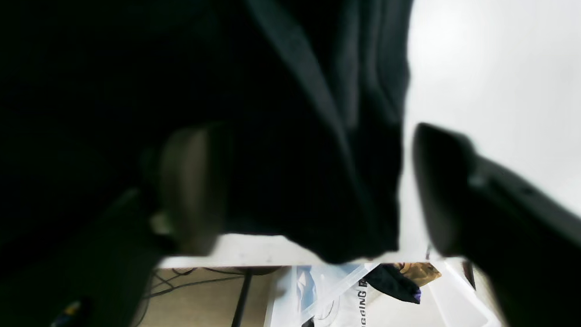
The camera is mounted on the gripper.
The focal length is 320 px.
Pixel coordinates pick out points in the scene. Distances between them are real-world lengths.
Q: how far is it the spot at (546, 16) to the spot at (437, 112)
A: Approximately 5.8 cm.
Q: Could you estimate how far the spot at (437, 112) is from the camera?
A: Approximately 14.0 cm.
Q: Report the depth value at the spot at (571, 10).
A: Approximately 12.2 cm.
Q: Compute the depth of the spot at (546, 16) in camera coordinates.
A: Approximately 12.3 cm.
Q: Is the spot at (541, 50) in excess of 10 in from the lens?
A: No.
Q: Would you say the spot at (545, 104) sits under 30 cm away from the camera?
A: Yes.
